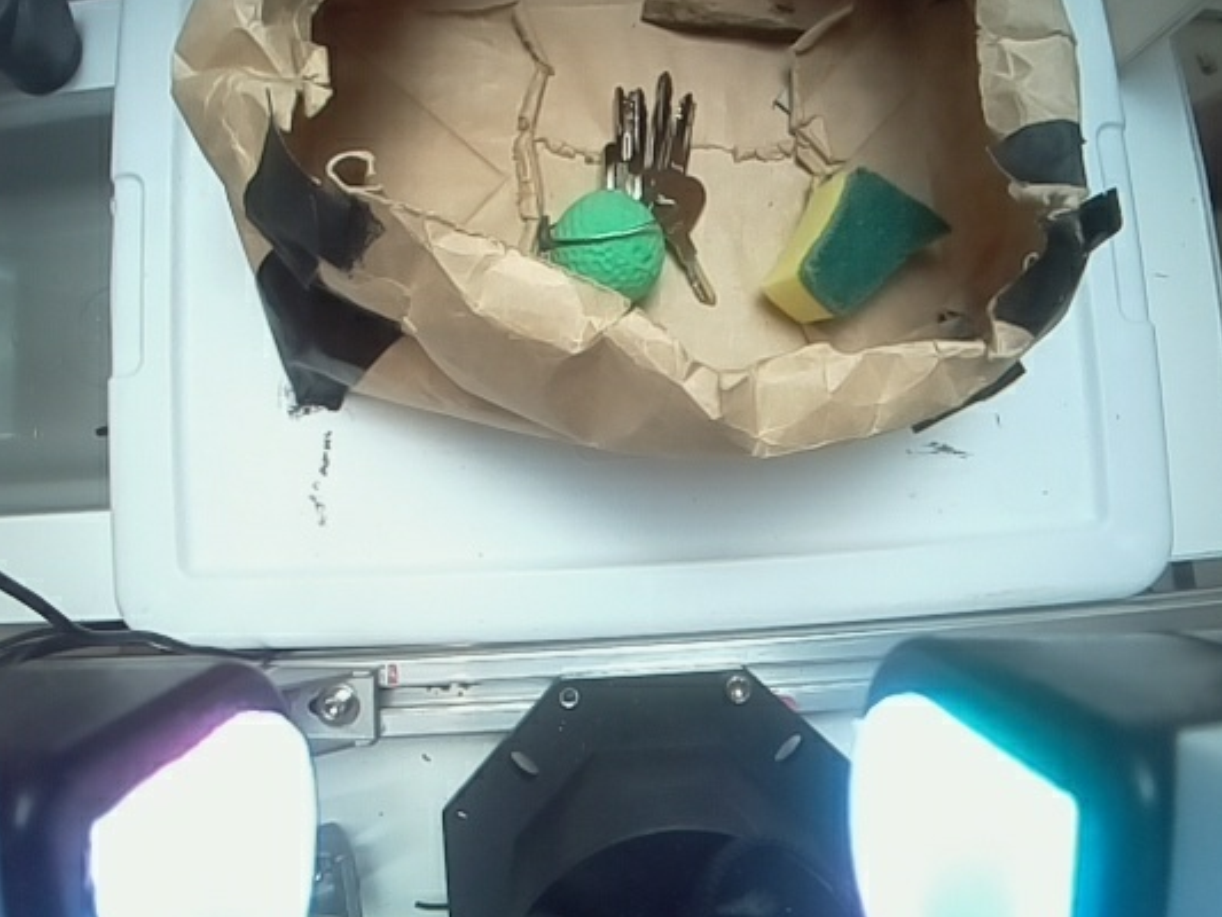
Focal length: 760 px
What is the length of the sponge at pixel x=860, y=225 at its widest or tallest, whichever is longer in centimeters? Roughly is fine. 6 cm
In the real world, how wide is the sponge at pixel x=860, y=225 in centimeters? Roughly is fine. 4 cm
